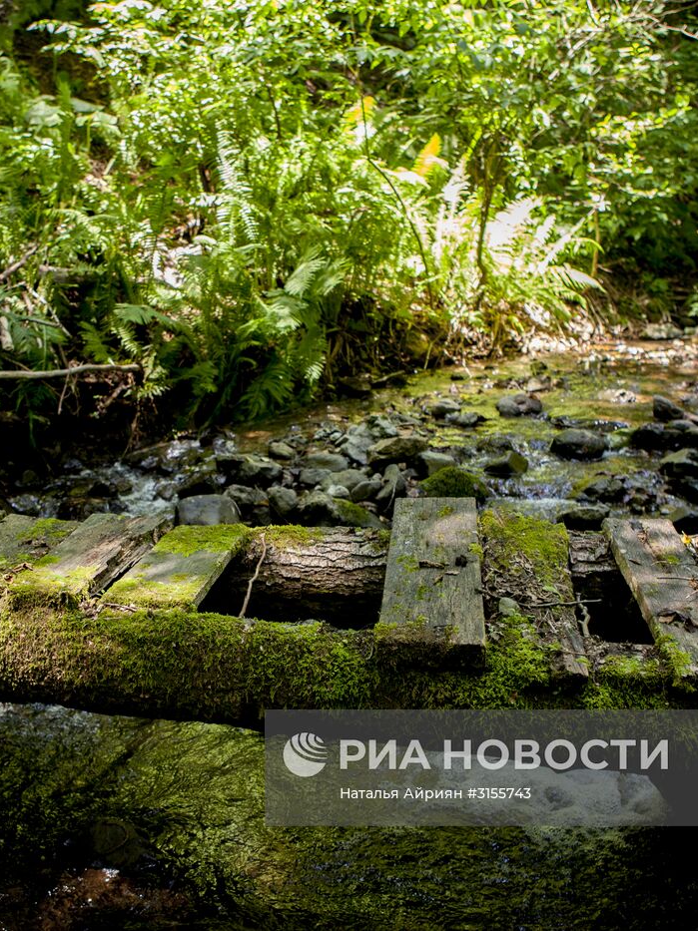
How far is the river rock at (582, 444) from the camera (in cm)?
475.4
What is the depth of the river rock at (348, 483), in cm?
428.5
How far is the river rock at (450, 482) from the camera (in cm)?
396.3
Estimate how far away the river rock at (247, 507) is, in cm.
393.0
